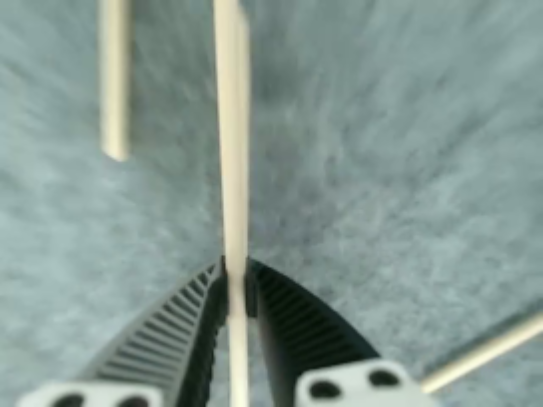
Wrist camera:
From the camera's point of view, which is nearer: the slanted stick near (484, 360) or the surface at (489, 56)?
surface at (489, 56)
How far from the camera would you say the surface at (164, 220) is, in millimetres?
142
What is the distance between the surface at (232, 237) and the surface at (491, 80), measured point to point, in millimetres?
95
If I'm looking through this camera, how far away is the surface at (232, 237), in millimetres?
123
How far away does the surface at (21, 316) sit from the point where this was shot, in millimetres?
161
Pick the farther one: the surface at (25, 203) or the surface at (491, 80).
surface at (25, 203)
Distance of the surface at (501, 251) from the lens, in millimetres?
143
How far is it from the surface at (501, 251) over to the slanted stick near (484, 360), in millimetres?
51
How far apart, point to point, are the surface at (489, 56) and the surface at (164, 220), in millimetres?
120
